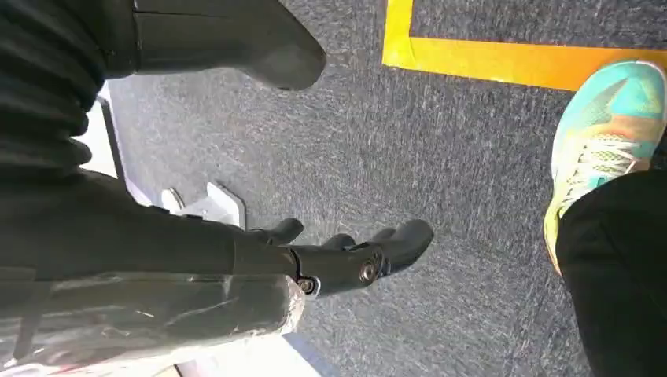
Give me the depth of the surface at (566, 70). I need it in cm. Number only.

51.5

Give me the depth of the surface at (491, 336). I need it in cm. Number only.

72.5

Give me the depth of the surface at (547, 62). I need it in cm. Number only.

53.0

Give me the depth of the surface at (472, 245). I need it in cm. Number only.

70.5

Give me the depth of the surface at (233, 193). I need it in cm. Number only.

145.6

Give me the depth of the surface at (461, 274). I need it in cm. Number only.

74.2

